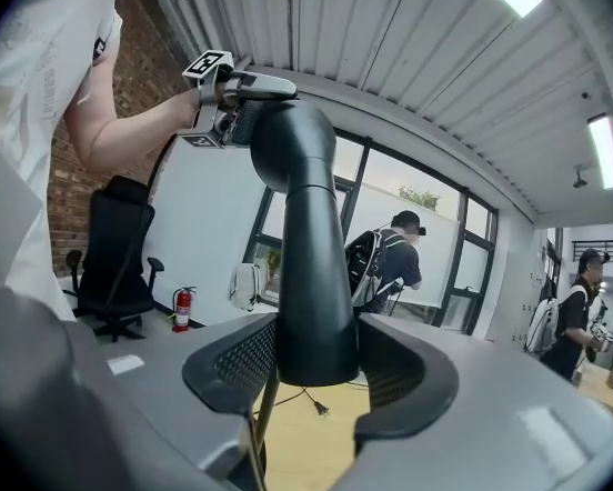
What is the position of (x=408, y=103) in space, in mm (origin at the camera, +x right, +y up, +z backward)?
(1074, 1516, -1253)

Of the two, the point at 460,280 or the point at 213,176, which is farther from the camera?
the point at 460,280

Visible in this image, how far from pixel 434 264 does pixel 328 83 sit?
250.0 centimetres

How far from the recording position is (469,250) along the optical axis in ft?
5.924

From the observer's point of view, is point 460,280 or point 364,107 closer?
point 364,107

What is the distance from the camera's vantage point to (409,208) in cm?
179.4

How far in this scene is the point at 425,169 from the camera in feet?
5.846

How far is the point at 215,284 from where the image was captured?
1621mm

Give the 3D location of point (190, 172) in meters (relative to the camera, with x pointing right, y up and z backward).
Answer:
(-1.322, 0.795, -1.598)

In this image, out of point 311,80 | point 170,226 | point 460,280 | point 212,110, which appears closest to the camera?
point 212,110

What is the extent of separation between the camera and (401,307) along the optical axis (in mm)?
1855

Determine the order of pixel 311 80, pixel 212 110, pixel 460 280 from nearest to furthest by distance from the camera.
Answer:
pixel 212 110 → pixel 311 80 → pixel 460 280

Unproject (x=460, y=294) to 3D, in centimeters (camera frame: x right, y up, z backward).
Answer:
(215.7, -74.5, -179.9)

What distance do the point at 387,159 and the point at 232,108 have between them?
2108 mm

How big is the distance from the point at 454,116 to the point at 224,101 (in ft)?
7.281

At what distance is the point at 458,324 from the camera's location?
1927mm

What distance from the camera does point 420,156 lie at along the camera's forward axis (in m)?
1.666

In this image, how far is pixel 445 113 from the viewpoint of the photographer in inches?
44.06

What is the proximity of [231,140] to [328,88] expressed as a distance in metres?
1.836

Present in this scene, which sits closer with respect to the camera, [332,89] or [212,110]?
[212,110]

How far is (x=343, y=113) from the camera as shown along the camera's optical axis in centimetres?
150.4

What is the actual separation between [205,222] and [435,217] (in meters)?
2.744

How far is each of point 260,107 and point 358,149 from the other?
1.932 metres
